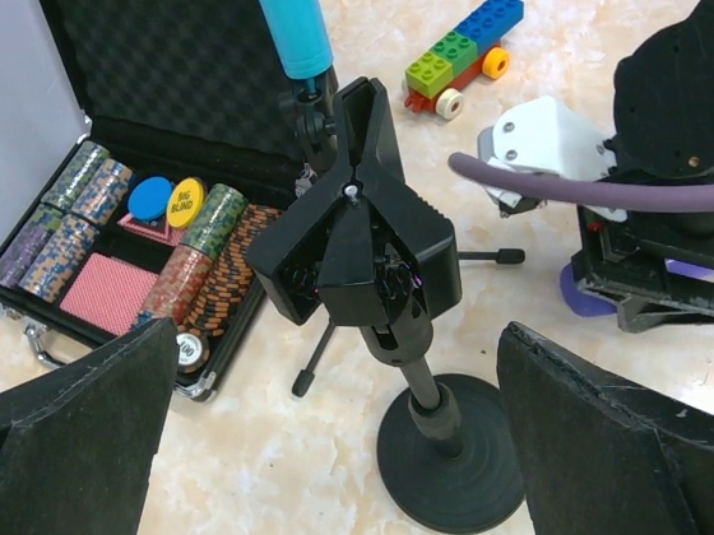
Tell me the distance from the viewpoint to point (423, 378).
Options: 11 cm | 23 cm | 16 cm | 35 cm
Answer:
23 cm
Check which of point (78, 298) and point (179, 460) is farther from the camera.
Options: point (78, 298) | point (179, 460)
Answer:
point (78, 298)
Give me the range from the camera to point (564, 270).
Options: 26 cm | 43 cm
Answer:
43 cm
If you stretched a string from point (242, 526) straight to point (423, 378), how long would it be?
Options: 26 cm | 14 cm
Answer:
26 cm
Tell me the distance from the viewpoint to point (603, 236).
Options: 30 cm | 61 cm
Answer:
30 cm
